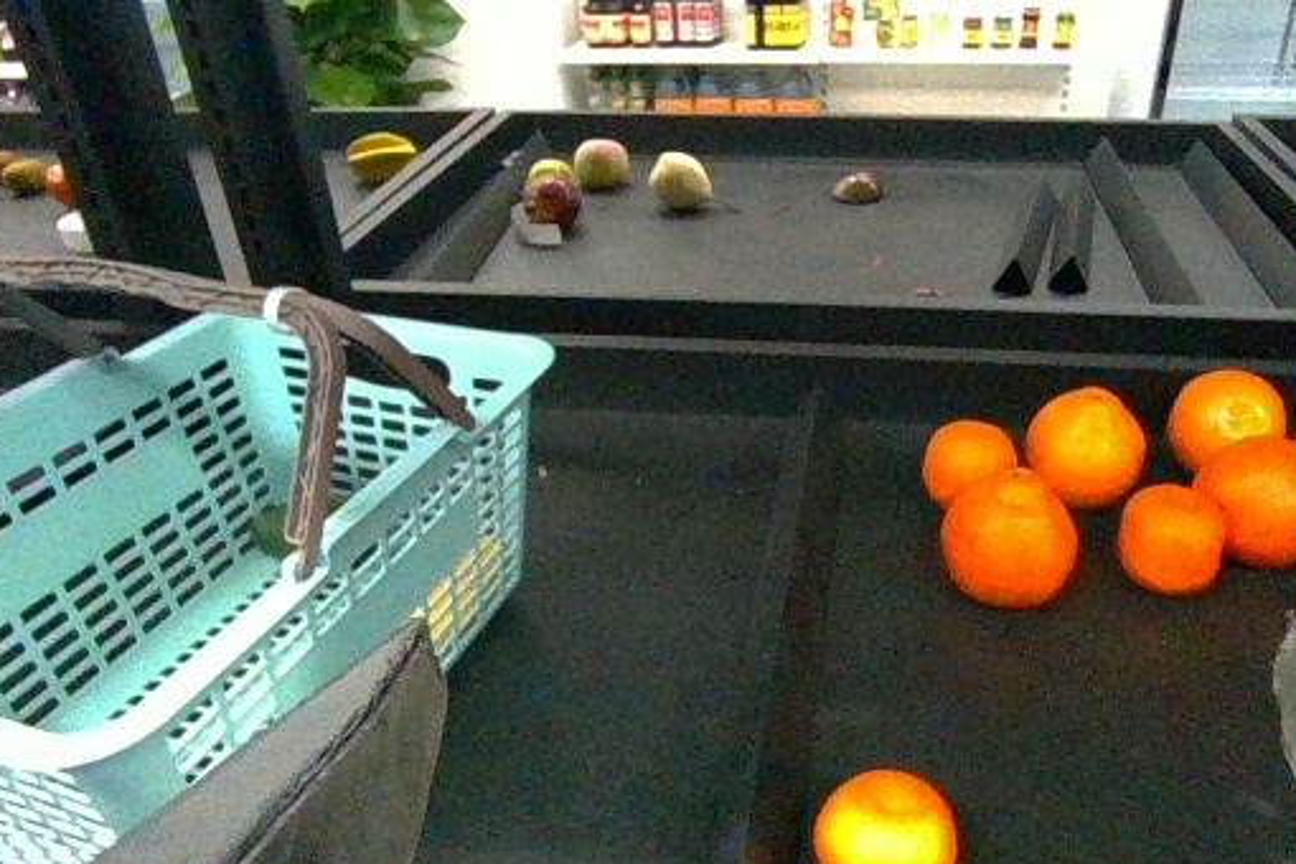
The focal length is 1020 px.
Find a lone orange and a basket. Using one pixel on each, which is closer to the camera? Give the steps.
Lone orange: pixel (883, 839), depth ≈ 51.0 cm
Basket: pixel (95, 562), depth ≈ 65.4 cm
Comparison: 51.0 < 65.4
Closer to the camera: lone orange
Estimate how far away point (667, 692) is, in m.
0.66
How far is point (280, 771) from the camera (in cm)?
7.6
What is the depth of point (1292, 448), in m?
0.75
